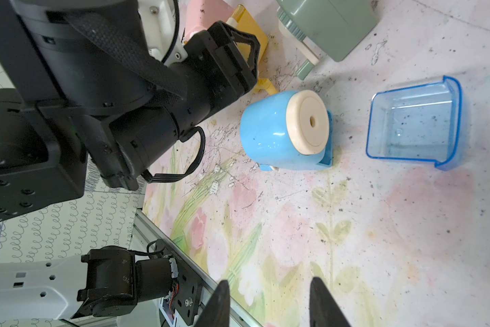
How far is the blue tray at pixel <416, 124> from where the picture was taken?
18.4 cm
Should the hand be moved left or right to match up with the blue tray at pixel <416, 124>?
right
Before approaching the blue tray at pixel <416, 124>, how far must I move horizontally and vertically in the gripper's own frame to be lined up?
11.9 cm to the right, 3.1 cm up
